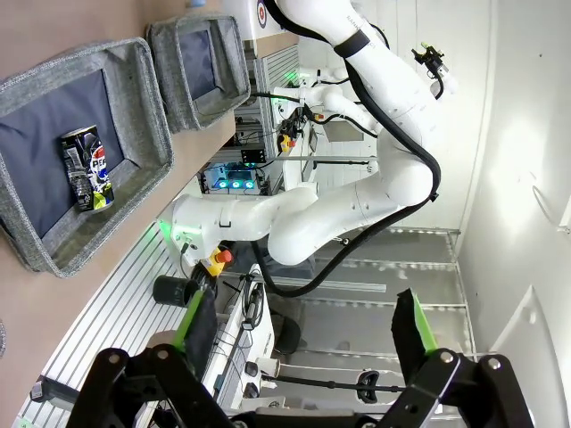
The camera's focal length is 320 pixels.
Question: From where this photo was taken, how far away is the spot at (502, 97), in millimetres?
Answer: Around 2717 mm.

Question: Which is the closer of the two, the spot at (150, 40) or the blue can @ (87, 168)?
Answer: The blue can @ (87, 168).

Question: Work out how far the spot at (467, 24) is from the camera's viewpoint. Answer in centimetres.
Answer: Around 263.8 cm.

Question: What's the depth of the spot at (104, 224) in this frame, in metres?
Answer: Around 0.377 m.

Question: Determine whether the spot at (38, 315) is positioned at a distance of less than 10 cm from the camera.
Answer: Nope.

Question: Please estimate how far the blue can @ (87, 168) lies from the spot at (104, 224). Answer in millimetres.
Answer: Around 77 mm.

